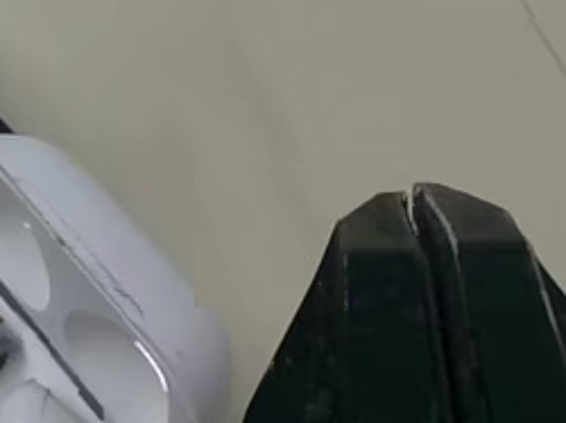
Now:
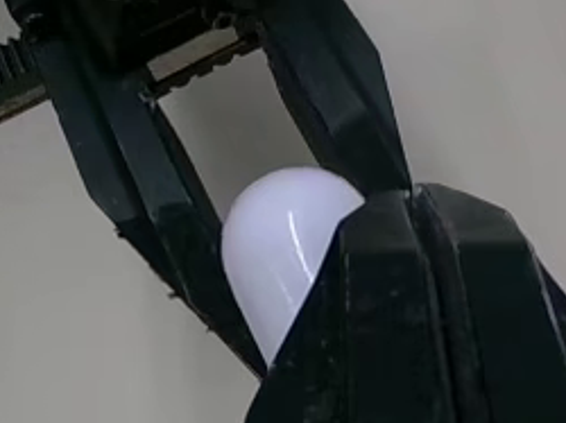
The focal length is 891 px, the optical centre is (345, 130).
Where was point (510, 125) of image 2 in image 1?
[210, 210]
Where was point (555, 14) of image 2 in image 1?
[238, 104]
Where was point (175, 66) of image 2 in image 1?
out of view
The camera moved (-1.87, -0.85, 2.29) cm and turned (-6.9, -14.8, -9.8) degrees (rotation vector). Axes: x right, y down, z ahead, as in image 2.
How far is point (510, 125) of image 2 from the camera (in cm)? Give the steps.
Same point in image 1: (210, 210)
Lens distortion: small
With the camera's turn undone = (210, 210) rotated by (6.9, 14.8, 9.8) degrees = (438, 98)
Parallax in x = 438 - 510 = -72 px
Pixels from centre = 438 - 345 = 93 px
Depth = (focal length · move right - pixels from centre · move ahead) / parallax = (891 · (-1.87) - 93 · 2.29) / (-72) = (-1666.17 - 212.97) / (-72) = -1879.14 / (-72) = 26.1 cm
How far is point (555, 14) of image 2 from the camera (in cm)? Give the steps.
Same point in image 1: (238, 104)
Lens distortion: small
With the camera's turn undone = (238, 104) rotated by (6.9, 14.8, 9.8) degrees = (484, -3)
Parallax in x = 484 - 555 = -71 px
Pixels from centre = 484 - 345 = 139 px
Depth = (focal length · move right - pixels from centre · move ahead) / parallax = (891 · (-1.87) - 139 · 2.29) / (-71) = (-1666.17 - 318.31) / (-71) = -1984.48 / (-71) = 28.0 cm
